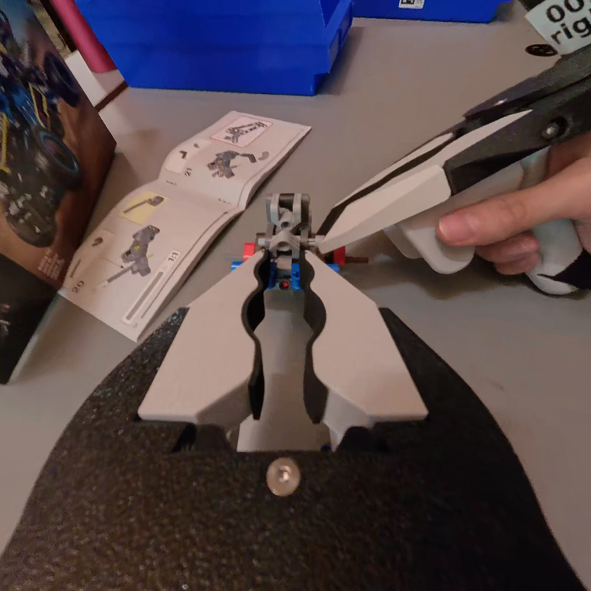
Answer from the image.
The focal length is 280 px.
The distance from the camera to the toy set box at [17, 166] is 178 mm.
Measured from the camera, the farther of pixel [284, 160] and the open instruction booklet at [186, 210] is pixel [284, 160].
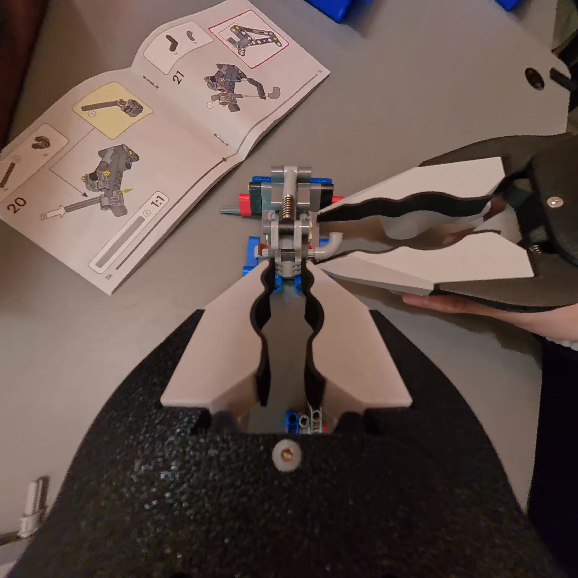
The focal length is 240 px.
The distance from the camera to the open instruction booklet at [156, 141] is 166 mm.
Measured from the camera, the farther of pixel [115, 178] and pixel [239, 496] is pixel [115, 178].
